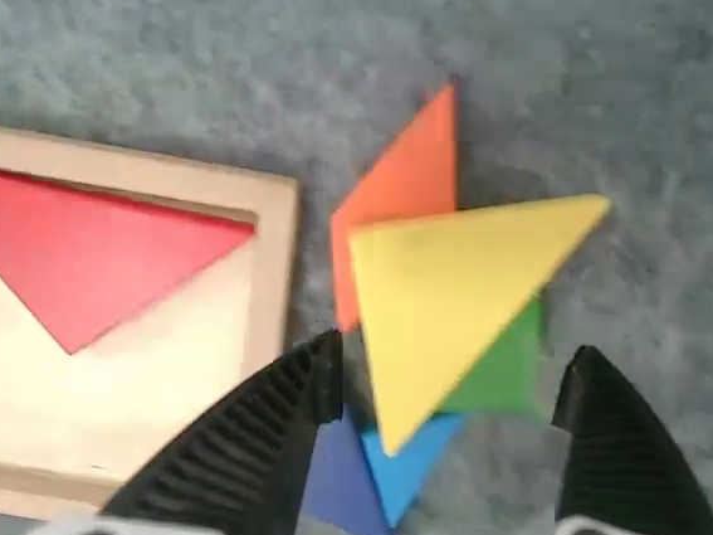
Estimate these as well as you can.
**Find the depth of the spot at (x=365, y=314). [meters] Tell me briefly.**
Estimated at 0.160m.

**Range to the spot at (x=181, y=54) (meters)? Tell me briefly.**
0.157m or so.

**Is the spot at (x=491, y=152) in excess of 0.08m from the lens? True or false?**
true

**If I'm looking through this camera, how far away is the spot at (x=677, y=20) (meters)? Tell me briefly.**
0.149m or so.

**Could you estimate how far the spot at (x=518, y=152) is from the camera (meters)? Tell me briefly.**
Estimated at 0.161m.

